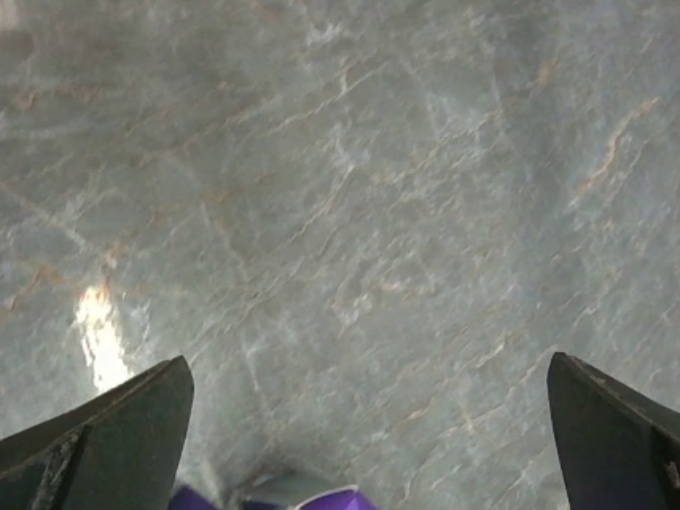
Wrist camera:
> the depth at the point at (x=660, y=496)?
A. 5 in B. 1 in C. 2 in D. 3 in
D
> the depth at the point at (x=502, y=118)?
A. 36 in B. 72 in C. 18 in
C
> the depth at the point at (x=268, y=472)?
A. 6 in B. 3 in C. 13 in
C
> the depth at the point at (x=257, y=131)?
A. 13 in B. 52 in C. 26 in D. 6 in
A
> the depth at the point at (x=443, y=98)?
A. 77 in B. 35 in C. 7 in D. 16 in
D
